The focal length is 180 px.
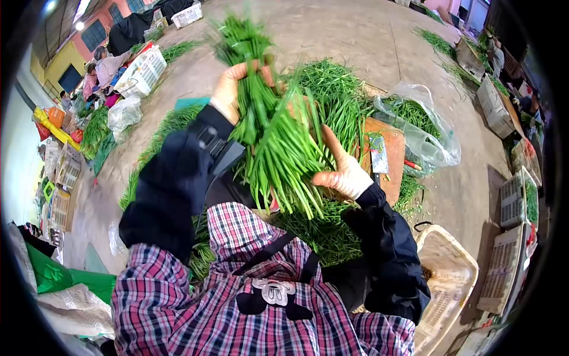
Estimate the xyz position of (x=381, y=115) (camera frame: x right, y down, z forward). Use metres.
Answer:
(0.576, -0.294, 0.885)

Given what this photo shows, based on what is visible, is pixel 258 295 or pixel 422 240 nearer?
pixel 258 295

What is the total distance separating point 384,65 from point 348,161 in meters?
1.593

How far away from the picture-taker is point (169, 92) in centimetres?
145.0

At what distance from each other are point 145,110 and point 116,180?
720mm

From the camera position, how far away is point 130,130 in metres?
1.244

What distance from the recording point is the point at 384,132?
0.666m

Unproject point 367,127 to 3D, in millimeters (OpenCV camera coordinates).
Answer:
(366, -166, 682)

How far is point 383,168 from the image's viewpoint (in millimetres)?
592

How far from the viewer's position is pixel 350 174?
0.297 m

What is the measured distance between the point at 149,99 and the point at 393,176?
2055 millimetres

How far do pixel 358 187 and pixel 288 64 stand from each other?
136.8 centimetres

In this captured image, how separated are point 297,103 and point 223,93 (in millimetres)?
543

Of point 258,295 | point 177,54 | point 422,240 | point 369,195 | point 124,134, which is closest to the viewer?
point 258,295

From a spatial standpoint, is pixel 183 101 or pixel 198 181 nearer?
pixel 198 181

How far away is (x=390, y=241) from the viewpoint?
239mm

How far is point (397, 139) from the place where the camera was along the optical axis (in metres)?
0.648

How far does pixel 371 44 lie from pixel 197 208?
7.063 ft

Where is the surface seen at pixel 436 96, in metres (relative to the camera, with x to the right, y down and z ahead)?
(1.450, -0.664, 1.115)

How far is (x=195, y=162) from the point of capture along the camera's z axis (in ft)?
0.830

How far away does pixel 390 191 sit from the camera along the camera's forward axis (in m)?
0.569

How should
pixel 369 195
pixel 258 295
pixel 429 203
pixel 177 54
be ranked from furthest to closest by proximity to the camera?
pixel 177 54 → pixel 429 203 → pixel 369 195 → pixel 258 295

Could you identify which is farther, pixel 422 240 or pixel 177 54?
pixel 177 54
